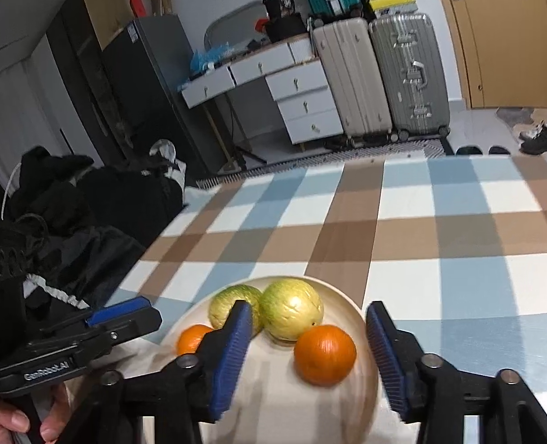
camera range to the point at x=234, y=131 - 230.8 cm
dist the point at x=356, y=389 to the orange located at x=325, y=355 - 3.6 cm
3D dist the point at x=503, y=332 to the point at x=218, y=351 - 19.9 cm
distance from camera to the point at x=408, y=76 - 126.3 cm
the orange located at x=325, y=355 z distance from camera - 16.2 cm
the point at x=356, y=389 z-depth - 15.8 cm
